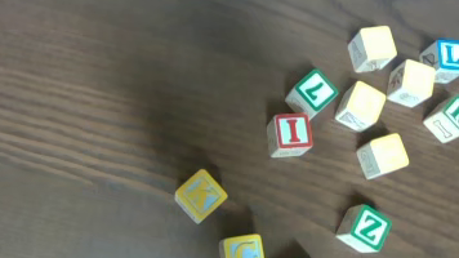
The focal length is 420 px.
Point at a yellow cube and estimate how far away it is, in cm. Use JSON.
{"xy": [200, 196], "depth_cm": 32.5}
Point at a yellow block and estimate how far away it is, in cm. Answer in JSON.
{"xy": [240, 250], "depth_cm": 32.3}
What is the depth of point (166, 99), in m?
0.36
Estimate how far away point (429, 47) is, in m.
0.41
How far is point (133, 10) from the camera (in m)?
0.38
